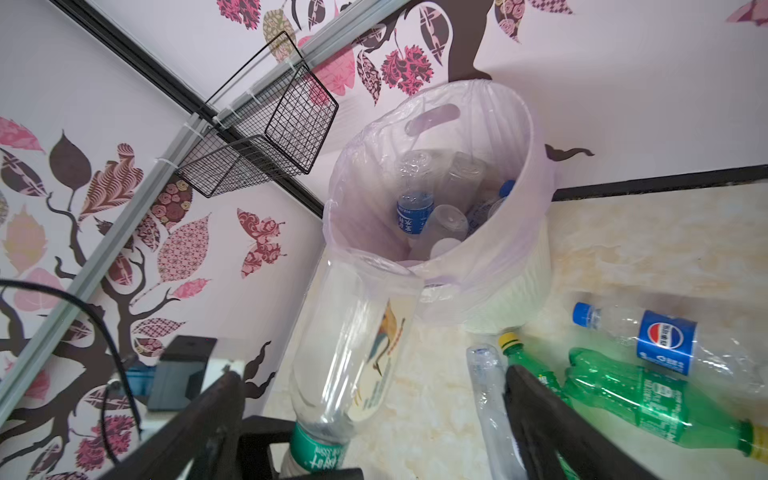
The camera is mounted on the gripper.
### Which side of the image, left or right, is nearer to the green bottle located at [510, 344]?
Right

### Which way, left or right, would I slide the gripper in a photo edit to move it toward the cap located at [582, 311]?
Right

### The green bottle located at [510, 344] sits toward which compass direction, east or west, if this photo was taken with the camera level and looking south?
West

